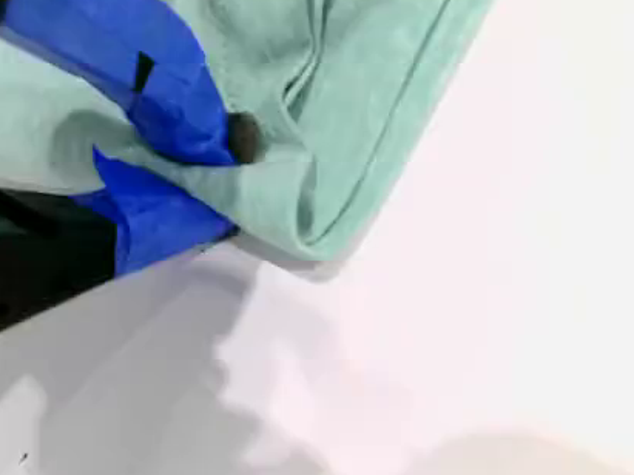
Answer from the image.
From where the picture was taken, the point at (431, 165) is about 14 cm away.
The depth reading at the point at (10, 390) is 18 cm.
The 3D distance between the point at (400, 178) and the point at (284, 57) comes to 4 cm.
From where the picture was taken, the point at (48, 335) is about 18 cm away.
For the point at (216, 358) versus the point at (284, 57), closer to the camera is the point at (284, 57).
